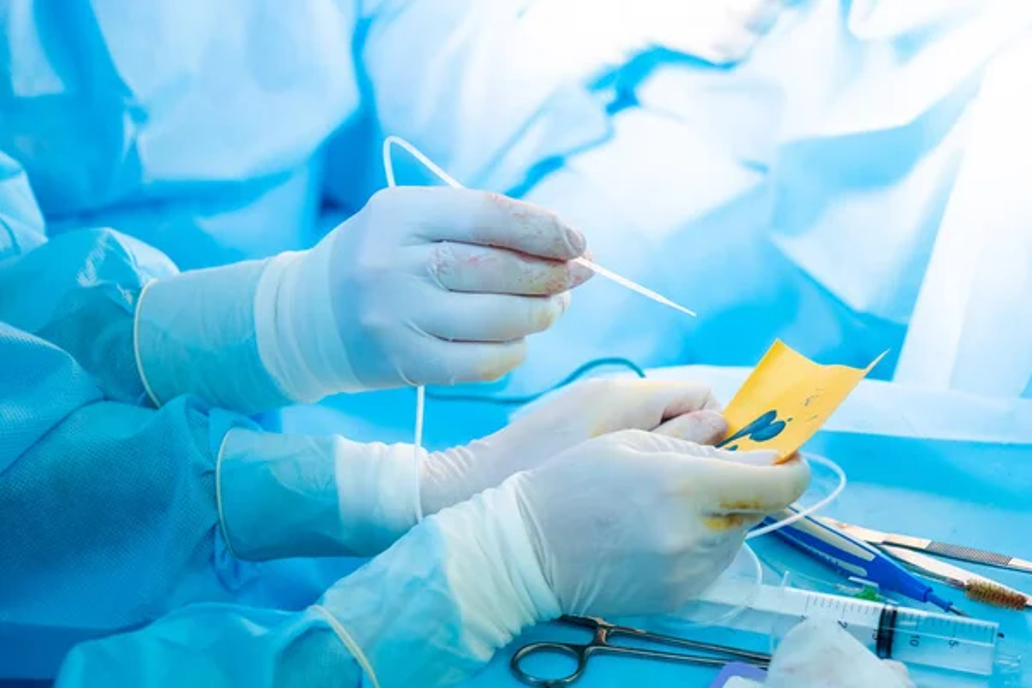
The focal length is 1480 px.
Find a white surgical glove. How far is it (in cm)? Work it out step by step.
Pixel: (406, 485)
Opposite edges: (221, 516), (712, 399)
Size in the image = sqrt((712 - 221)**2 + (516 - 399)**2) = 505 px
Physical size ~ 24.1 cm
Depth = focal length * physical size / size in the image = 1480 * 24.1 / 505 = 70.6 cm
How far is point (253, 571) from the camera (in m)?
0.723
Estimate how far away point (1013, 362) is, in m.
0.812
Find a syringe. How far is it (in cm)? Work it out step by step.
Pixel: (859, 621)
Opposite edges: (700, 597), (993, 649)
Size in the image = sqrt((993 - 700)**2 + (649 - 597)**2) = 298 px
Physical size ~ 12.8 cm
Depth = focal length * physical size / size in the image = 1480 * 12.8 / 298 = 63.6 cm
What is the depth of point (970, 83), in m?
0.792
